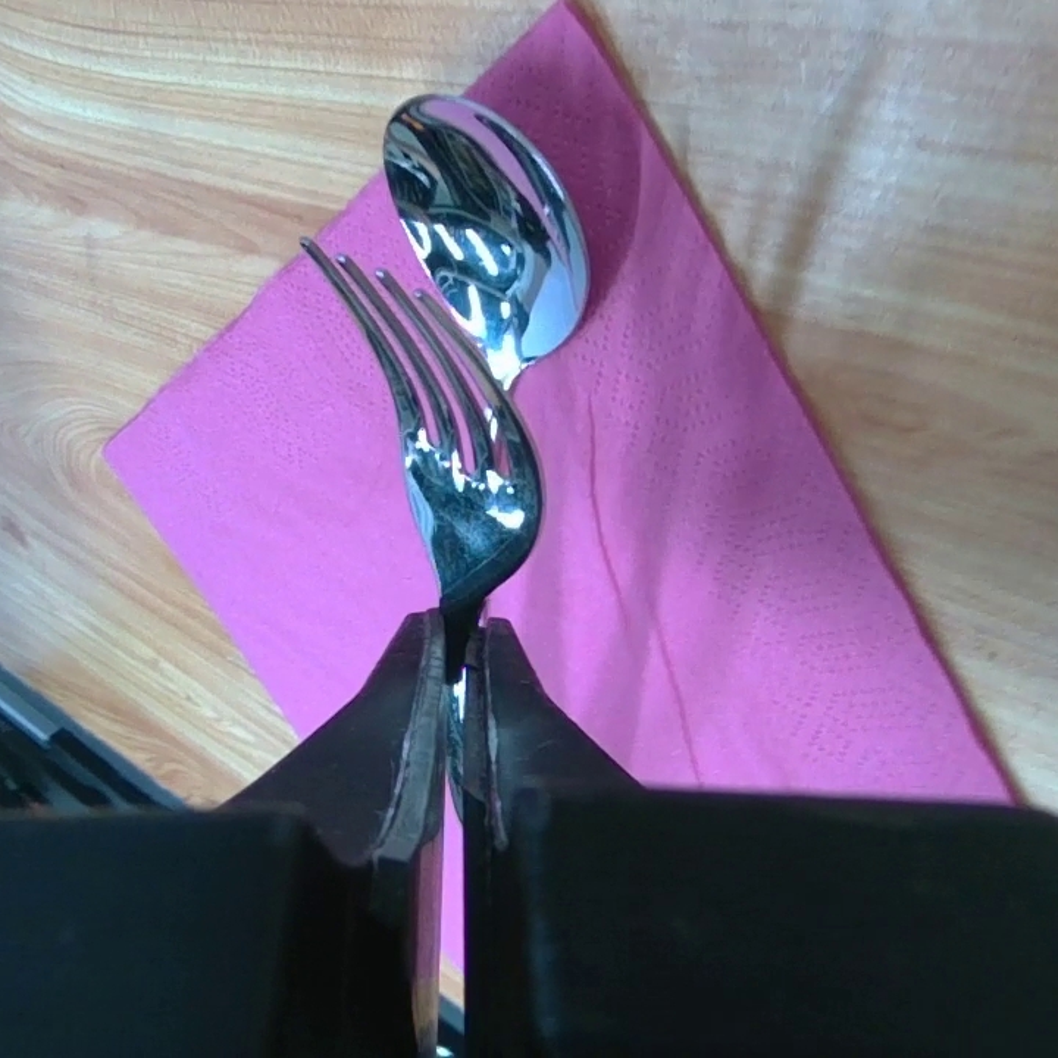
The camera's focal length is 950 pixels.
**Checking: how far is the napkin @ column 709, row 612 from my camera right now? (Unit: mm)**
167

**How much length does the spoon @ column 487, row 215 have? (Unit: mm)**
41

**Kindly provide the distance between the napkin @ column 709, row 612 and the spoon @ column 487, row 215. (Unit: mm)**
79

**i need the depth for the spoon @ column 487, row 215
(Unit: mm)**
136

